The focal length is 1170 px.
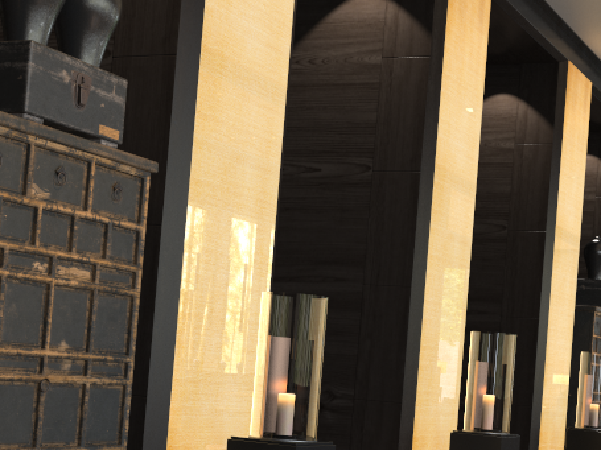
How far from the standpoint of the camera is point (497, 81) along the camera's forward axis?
1144 cm

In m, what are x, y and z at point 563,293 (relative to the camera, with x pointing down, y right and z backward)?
(0.66, 2.58, -11.31)

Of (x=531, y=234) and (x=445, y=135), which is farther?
(x=531, y=234)

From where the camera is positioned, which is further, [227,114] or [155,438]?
[227,114]

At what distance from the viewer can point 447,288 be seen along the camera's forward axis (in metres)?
8.75

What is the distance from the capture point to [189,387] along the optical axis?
5.91 metres

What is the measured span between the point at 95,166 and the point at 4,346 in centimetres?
92

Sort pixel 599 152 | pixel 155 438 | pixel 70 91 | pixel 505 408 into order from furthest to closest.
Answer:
pixel 599 152 > pixel 505 408 > pixel 155 438 > pixel 70 91

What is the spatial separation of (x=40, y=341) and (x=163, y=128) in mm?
1397

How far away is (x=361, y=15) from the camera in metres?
8.86

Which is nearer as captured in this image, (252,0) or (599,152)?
(252,0)

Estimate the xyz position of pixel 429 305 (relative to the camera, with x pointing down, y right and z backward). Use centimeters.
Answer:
(58, 94, -848)

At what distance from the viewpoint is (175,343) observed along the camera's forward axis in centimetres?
581

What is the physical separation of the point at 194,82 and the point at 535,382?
5.95 metres

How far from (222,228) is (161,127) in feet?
2.04

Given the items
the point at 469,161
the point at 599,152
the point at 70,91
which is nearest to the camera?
the point at 70,91

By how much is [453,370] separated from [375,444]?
1.01m

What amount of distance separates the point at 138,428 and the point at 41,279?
1.13 metres

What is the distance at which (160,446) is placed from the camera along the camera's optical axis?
5.73 meters

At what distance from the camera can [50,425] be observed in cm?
498

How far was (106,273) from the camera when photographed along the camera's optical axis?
529 centimetres

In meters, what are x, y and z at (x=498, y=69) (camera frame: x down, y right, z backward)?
(-1.51, 1.93, -11.44)

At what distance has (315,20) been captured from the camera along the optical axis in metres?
9.05
